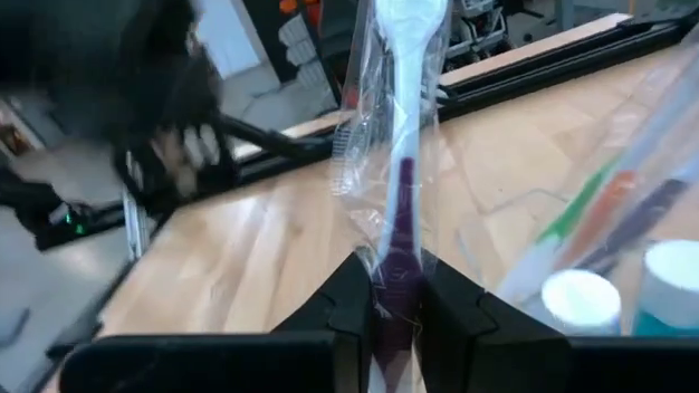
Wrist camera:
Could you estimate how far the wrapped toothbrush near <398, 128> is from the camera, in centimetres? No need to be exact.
about 9 centimetres

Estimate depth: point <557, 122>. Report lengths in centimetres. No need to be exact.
about 38 centimetres

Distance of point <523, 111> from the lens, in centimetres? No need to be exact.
about 42 centimetres

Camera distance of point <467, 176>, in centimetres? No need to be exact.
about 36 centimetres

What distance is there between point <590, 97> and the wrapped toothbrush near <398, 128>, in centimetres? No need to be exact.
about 41 centimetres

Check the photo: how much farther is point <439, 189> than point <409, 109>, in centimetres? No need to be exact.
about 27 centimetres

